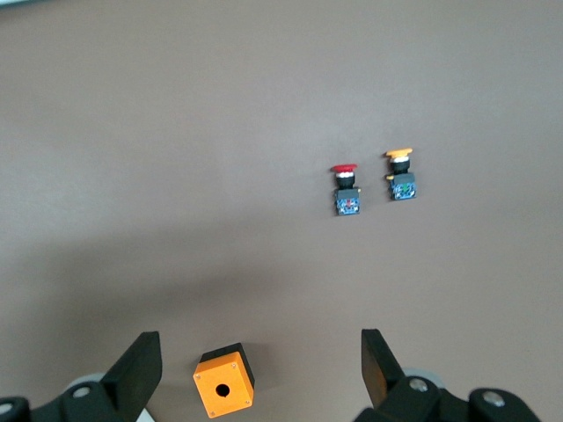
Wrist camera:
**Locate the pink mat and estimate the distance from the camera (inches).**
not found

**Locate the orange box with one point.**
(224,391)

**I'd like the distance from the camera to the spot at pixel (516,347).**
22.9 inches

